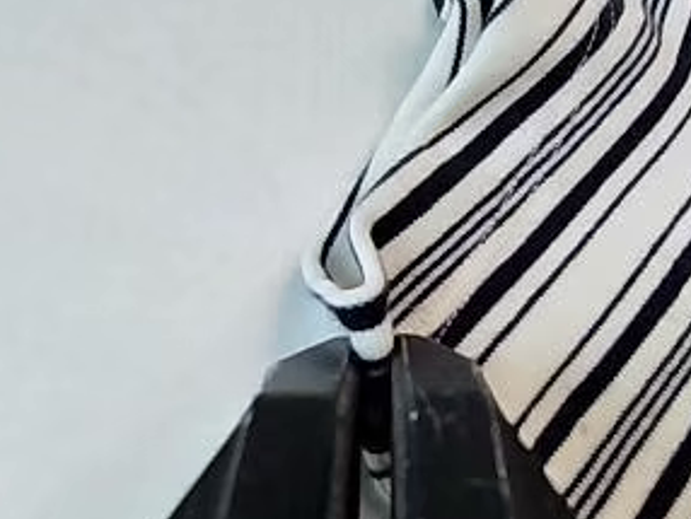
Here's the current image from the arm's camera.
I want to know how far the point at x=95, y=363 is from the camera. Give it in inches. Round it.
4in.
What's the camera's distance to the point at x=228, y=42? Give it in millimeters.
133mm.
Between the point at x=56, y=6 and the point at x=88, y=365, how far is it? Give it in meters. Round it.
0.06m.
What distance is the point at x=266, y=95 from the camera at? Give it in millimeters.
130mm.
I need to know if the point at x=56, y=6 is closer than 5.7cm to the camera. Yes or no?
No.
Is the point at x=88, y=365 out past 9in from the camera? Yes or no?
No.
